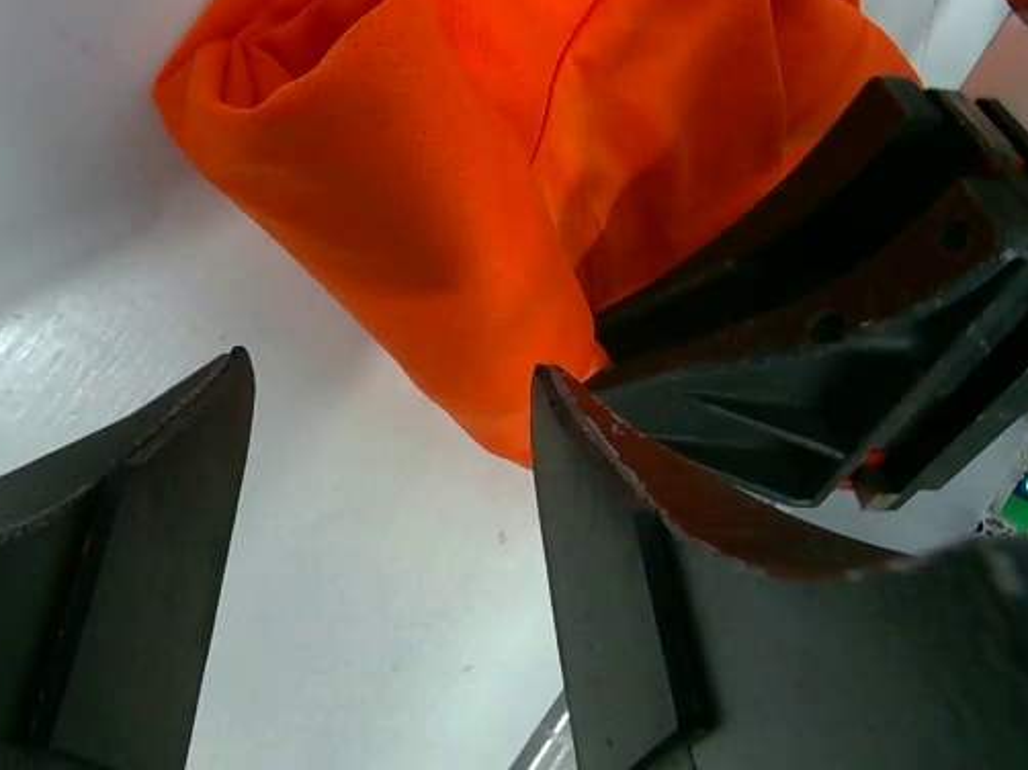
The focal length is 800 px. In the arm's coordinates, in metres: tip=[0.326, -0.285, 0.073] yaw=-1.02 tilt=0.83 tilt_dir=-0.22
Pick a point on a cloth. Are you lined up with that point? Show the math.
Cloth: pixel (529, 37)
Where the gripper would land if lowered vertically: (243, 286)
Offset right in the picture ≈ 0.084 m
Offset up in the picture ≈ 0.059 m
Picture right, in the arm's axes = (cos(yaw), sin(yaw)) = (cos(-1.02), sin(-1.02)) = (0.523, -0.852)
Picture up, in the arm's axes = (-sin(yaw), cos(yaw)) = (0.852, 0.523)
Move = offset right · picture right + offset up · picture up = 0.084 · (0.523, -0.852) + 0.059 · (0.852, 0.523) = (0.094, -0.041) m
Goal = tip + move = (0.326, -0.285) + (0.094, -0.041) = (0.420, -0.326) m
Length of the move = √(0.094² + (-0.041)²) = 0.103 m
Lined up (within 0.02 m)? 0.103 ≥ 0.02, so no
